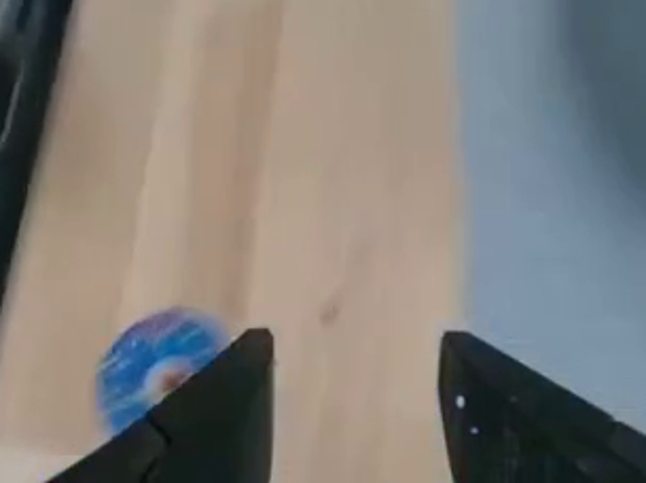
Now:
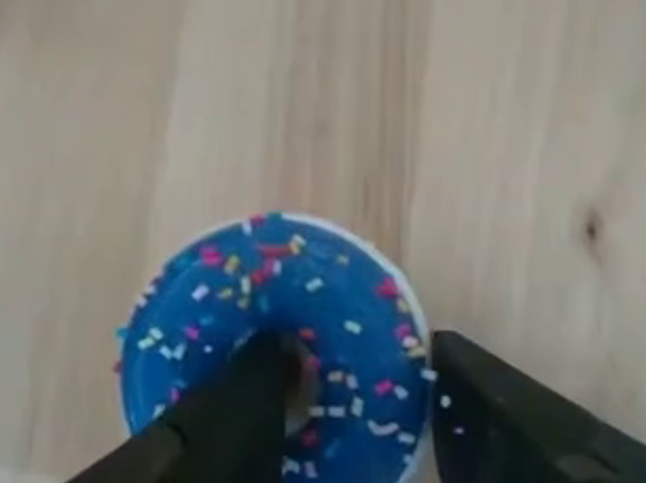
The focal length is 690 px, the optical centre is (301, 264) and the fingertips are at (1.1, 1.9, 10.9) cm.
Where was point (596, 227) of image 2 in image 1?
[332, 315]
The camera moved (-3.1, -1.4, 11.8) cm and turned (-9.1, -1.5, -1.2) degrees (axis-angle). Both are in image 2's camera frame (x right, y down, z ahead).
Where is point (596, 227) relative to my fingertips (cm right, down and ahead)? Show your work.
Match in image 1: (332, 315)
Lens distortion: small
With the camera's turn undone = (332, 315) rotated by (9.1, 1.5, 1.2) degrees = (350, 206)
Parallax in x = 350 - 596 = -246 px
Pixels from centre = 350 - 301 = 49 px
Depth = (focal length * move right - pixels from centre * move ahead) / parallax = (690 * (-3.1) - 49 * 11.8) / (-246) = (-2139 - 578.2) / (-246) = -2717.2 / (-246) = 11.0 cm
Right of the camera = (x - centre x) * depth / focal length = (596 - 301) * 11.0 / 690 = 4.7 cm
Down from the camera = (y - centre y) * depth / focal length = (227 - 264) * 11.0 / 690 = -0.6 cm
From the fingertips = (right, down, depth) - fingertips = (4.7, -0.6, 11.0) - (1.1, 1.9, 10.9) = (3.6, -2.5, 0.1) cm
Between the fingers? no
